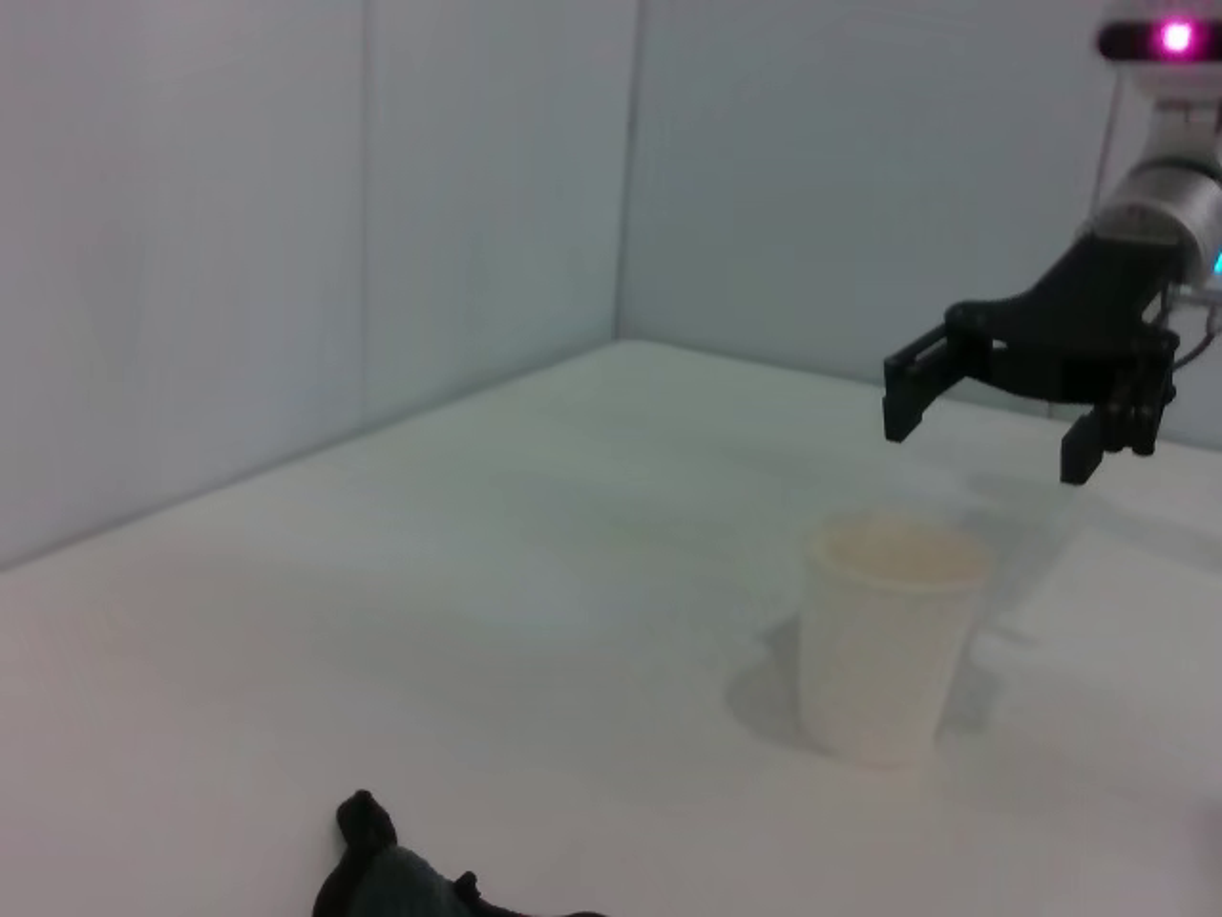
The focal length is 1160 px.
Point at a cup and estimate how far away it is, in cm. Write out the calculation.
Position in the image: (883, 640)
Edges: (839, 756), (913, 513)
Span in the image = sqrt((913 - 839)**2 + (756 - 513)**2) = 254 px
Actual span ~ 10.1 cm
Depth = focal length * actual span / span in the image = 1160 * 10.1 / 254 = 46.1 cm
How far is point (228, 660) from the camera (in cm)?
47.0
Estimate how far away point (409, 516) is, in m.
0.625
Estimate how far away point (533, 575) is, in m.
0.569
